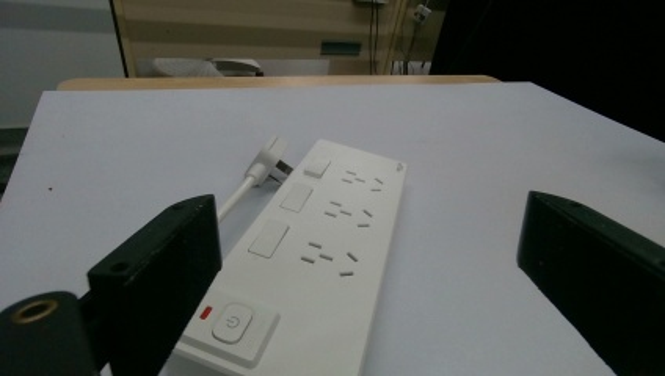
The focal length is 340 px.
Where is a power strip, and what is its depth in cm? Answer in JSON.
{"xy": [314, 251], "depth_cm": 19.9}
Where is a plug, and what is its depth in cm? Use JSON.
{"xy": [267, 163], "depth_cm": 26.3}
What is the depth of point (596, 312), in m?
0.072
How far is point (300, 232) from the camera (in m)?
0.210
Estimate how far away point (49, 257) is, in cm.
19.4
